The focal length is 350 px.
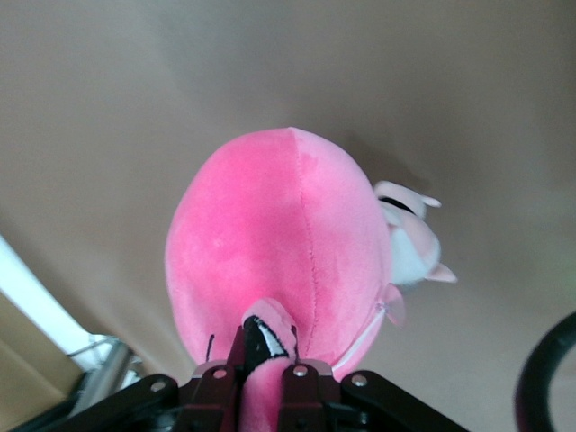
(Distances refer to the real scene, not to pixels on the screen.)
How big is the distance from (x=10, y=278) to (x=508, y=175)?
872 mm

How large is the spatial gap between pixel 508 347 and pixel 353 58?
2.287 feet

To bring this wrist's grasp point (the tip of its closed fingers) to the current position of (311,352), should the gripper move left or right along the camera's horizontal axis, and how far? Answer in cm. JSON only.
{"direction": "right", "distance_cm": 2.0}

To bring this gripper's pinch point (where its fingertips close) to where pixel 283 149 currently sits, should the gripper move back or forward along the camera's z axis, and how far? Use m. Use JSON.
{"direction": "forward", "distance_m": 0.020}

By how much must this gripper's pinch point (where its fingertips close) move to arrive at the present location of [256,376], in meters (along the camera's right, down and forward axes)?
(-0.001, -0.006, -0.046)

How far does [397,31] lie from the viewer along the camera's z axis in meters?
0.504

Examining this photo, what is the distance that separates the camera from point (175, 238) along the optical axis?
170 millimetres

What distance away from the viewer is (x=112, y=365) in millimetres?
631

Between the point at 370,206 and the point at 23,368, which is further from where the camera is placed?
the point at 23,368

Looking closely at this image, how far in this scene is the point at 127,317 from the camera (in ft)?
2.091

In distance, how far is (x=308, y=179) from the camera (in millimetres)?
177

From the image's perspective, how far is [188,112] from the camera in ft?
1.697

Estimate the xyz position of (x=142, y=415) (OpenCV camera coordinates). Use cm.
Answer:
(-4.3, 5.7, 10.0)

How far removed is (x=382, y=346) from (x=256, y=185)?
25.73 inches

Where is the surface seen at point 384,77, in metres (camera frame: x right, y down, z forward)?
(0.143, -0.212, 0.525)

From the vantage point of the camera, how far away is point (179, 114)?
517mm

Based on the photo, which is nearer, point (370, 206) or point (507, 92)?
point (370, 206)

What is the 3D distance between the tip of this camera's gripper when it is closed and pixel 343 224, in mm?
67

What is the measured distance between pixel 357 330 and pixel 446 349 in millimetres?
705

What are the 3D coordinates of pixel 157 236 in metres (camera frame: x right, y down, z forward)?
(-0.222, 0.032, 0.585)

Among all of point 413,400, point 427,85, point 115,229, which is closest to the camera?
point 413,400

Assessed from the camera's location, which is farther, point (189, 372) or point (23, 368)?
point (189, 372)

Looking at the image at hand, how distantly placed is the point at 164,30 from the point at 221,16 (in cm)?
8.1

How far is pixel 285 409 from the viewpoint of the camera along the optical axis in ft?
0.301

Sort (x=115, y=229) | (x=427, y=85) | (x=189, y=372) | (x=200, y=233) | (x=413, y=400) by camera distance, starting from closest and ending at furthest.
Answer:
(x=413, y=400), (x=200, y=233), (x=427, y=85), (x=115, y=229), (x=189, y=372)

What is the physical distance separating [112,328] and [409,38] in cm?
70.6

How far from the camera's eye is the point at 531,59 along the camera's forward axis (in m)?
0.535
